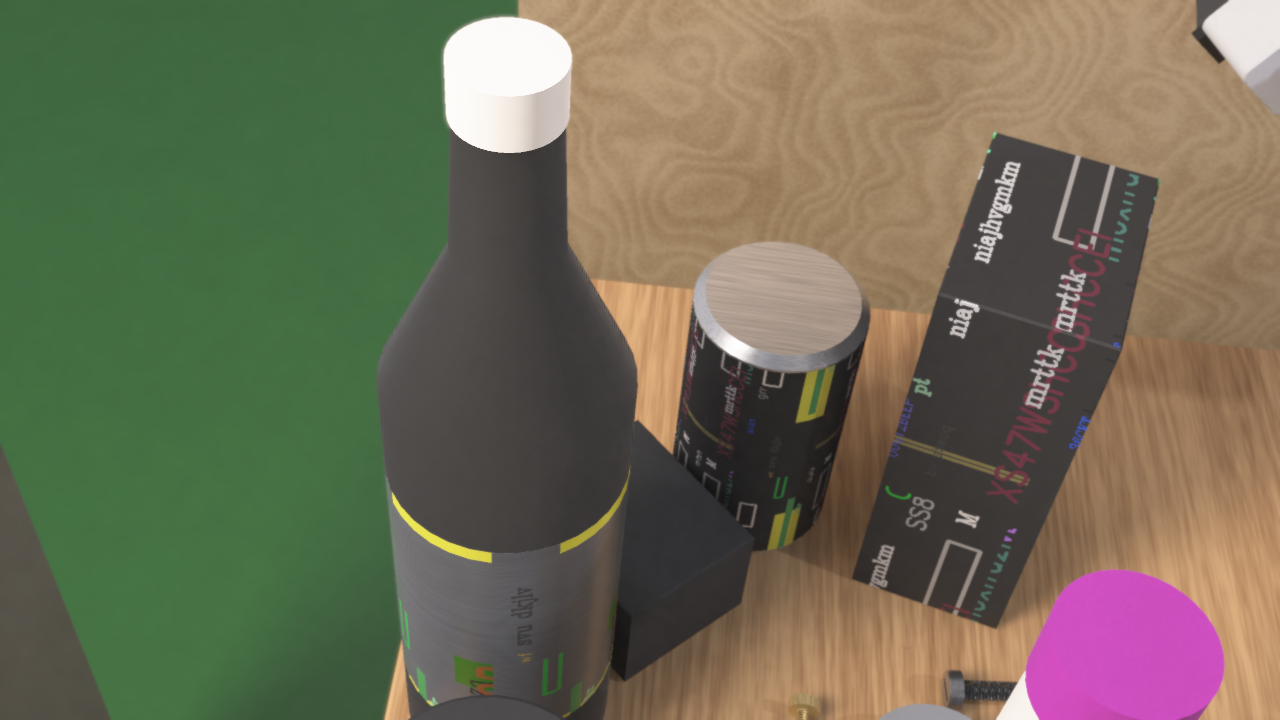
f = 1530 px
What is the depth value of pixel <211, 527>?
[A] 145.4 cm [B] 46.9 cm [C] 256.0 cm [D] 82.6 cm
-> A
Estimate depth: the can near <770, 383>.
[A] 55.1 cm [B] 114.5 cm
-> A
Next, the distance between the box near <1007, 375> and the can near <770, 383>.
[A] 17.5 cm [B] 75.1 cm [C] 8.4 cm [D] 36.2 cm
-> C
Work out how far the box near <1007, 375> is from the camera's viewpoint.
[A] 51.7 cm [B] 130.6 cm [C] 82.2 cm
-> A
